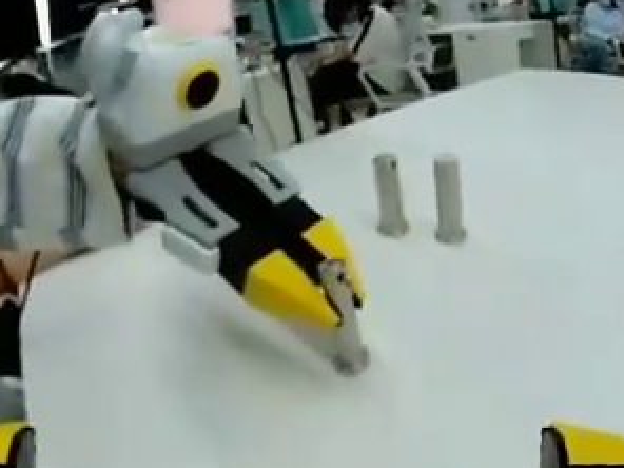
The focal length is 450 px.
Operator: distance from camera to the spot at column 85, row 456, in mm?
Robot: 200 mm
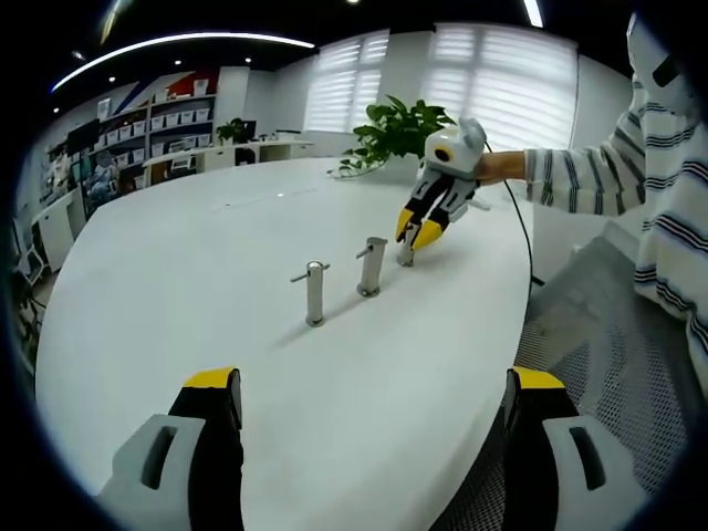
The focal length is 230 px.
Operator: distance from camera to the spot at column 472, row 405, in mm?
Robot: 161 mm
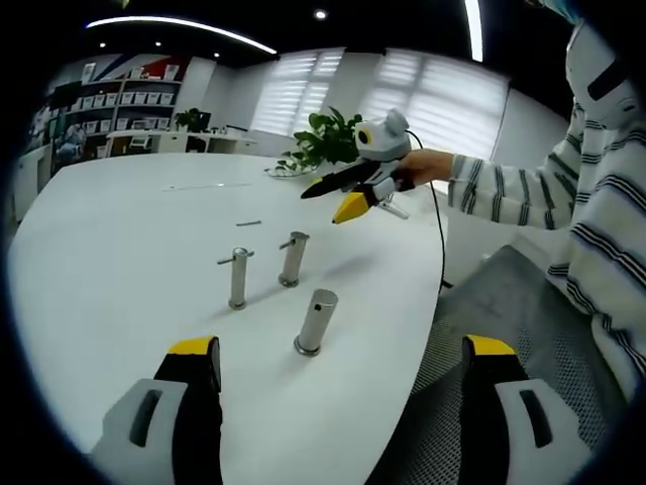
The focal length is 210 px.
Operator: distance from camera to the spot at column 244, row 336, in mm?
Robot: 166 mm
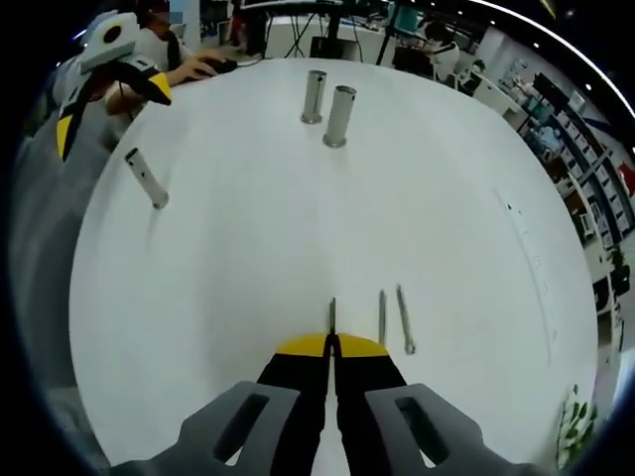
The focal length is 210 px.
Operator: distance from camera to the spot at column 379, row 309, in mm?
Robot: 141 mm
